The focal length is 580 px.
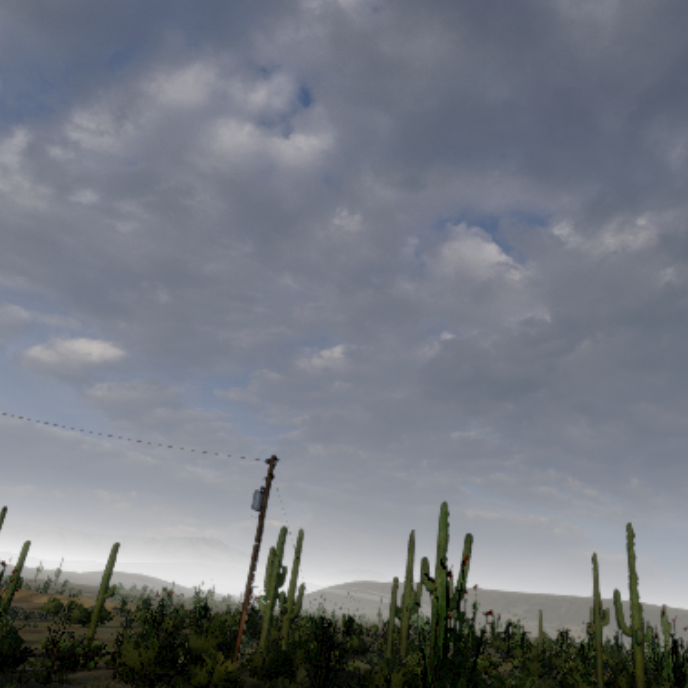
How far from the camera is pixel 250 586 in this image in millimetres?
21019

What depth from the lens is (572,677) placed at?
3420 centimetres

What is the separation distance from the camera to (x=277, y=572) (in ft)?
110

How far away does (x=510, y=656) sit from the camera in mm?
57806

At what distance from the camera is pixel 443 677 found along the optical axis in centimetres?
1993

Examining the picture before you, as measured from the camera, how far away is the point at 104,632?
177 ft

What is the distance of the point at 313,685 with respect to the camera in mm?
24783

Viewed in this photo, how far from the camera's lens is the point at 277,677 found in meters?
23.7
